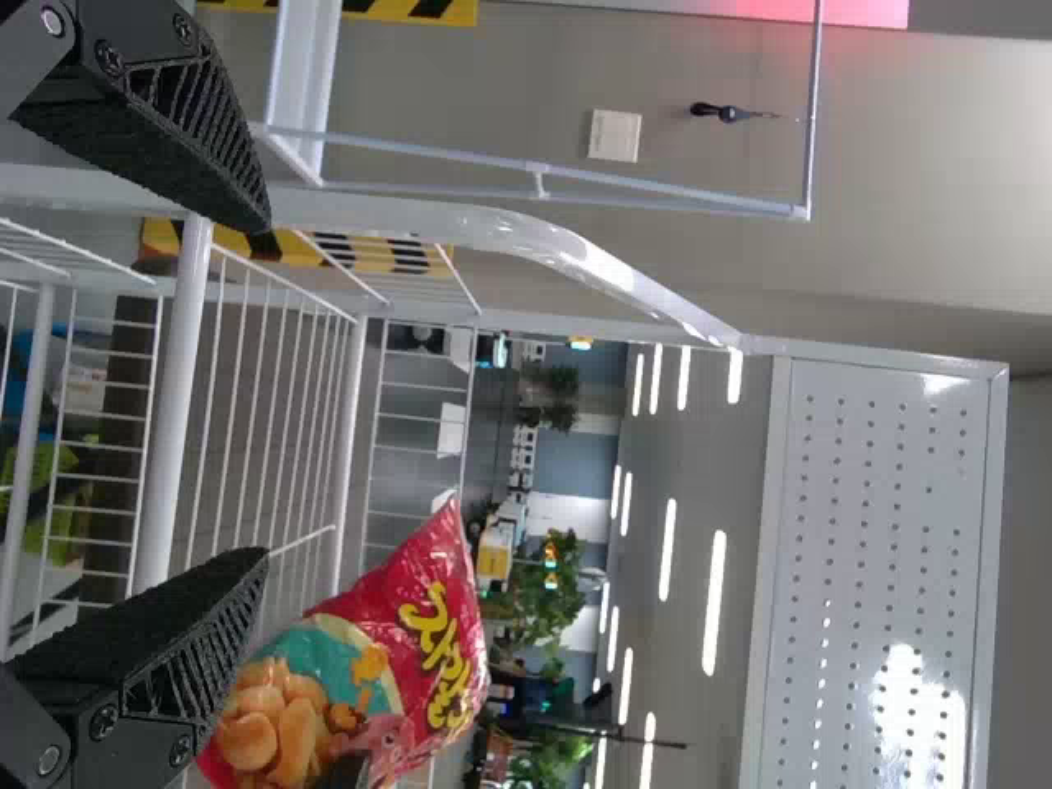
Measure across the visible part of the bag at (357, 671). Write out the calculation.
Actual span ≈ 12.8 cm
Edges: (309, 610), (427, 760)
Span in the image = √((427 - 309)² + (760 - 610)²) = 191 px
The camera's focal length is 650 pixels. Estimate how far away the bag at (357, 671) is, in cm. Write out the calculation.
Depth = focal length × actual span / span in the image = 650 × 12.8 / 191 = 43.6 cm
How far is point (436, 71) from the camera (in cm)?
161.3
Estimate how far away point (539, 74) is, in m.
1.60
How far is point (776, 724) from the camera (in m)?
0.51
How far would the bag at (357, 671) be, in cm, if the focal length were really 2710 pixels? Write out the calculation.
Depth = focal length × actual span / span in the image = 2710 × 12.8 / 191 = 181.6 cm
